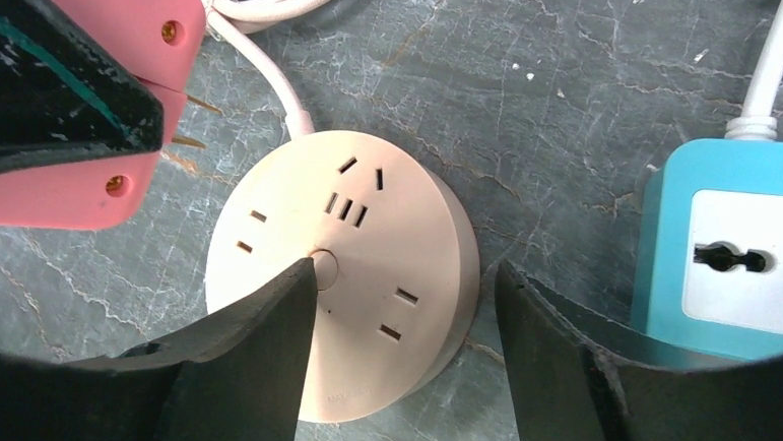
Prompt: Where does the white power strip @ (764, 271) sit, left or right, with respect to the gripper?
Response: right

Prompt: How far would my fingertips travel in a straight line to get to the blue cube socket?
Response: 0.102 meters

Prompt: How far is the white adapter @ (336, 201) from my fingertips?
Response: 0.033 meters

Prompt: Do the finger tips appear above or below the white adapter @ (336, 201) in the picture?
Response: below

